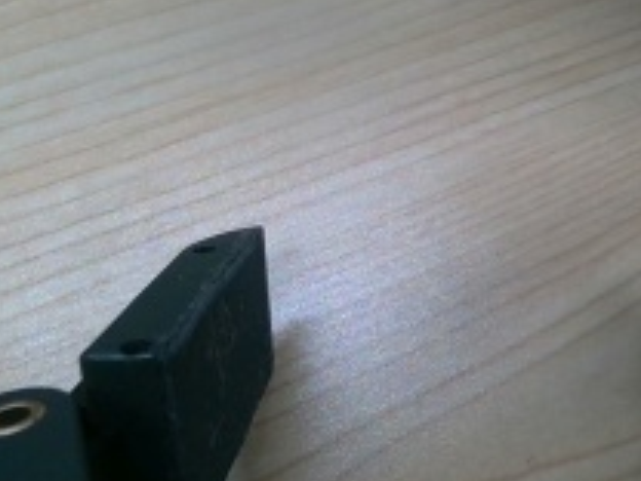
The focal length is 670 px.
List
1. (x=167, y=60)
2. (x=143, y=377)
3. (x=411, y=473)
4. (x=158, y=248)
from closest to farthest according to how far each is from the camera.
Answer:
1. (x=143, y=377)
2. (x=411, y=473)
3. (x=158, y=248)
4. (x=167, y=60)

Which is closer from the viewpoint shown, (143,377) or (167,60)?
(143,377)

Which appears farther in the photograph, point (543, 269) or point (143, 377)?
point (543, 269)

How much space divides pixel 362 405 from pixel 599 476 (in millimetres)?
36

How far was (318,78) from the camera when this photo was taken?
136 mm

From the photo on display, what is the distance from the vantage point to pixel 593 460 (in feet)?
0.307

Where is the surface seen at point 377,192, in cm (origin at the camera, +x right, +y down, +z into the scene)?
(1.1, -0.9, 12.1)

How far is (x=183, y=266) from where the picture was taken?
85 millimetres

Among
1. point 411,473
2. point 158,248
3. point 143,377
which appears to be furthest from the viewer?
point 158,248

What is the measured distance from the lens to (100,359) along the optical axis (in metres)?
0.067

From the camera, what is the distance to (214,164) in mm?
128

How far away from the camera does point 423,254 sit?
0.373 feet

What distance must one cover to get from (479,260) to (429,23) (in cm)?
5.7

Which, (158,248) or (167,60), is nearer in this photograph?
(158,248)

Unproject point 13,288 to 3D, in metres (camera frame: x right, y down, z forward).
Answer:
(-0.050, 0.008, 0.119)

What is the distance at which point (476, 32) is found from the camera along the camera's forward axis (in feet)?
0.451

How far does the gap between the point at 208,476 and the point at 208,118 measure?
0.077 metres

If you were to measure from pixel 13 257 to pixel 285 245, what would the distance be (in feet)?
0.151

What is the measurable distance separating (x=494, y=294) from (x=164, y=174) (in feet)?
0.209

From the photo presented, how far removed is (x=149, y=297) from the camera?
78 mm

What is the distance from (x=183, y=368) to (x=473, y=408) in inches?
1.94

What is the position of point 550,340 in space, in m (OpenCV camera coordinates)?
(0.037, 0.016, 0.103)

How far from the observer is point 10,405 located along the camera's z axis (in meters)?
0.070
